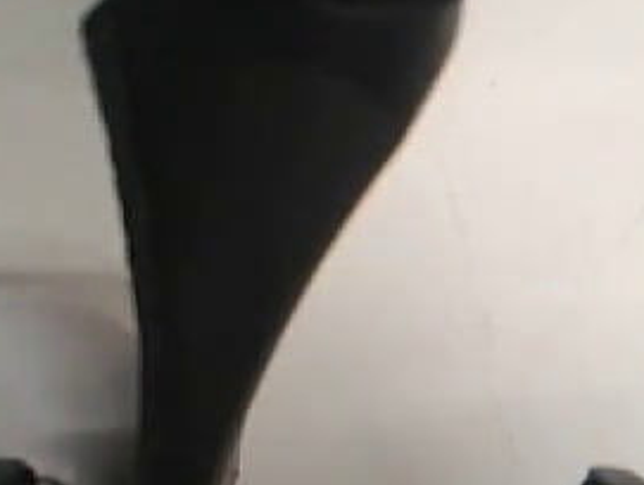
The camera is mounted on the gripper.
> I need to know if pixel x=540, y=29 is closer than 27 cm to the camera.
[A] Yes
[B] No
A
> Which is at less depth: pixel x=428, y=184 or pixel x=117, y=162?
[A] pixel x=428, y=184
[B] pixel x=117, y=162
B
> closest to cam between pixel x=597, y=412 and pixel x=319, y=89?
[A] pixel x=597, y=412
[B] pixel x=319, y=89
B
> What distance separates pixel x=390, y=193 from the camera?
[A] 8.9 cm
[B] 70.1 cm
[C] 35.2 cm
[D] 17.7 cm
D
